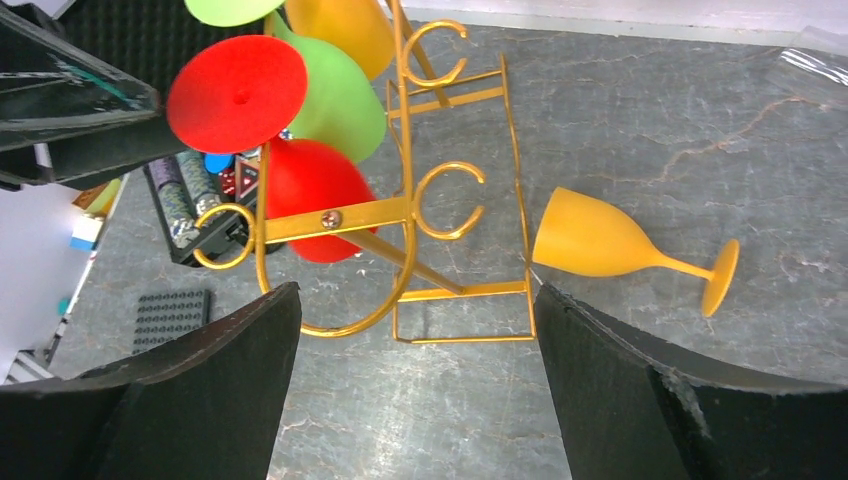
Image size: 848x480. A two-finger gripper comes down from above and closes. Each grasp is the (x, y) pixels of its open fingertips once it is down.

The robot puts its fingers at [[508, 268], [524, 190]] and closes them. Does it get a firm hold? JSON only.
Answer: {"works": false, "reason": "misses"}

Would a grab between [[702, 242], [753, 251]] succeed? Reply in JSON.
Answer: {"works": true}

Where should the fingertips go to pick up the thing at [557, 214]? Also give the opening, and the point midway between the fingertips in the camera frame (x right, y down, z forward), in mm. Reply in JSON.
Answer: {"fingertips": [[612, 288], [625, 204]], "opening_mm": 86, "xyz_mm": [197, 4, 429]}

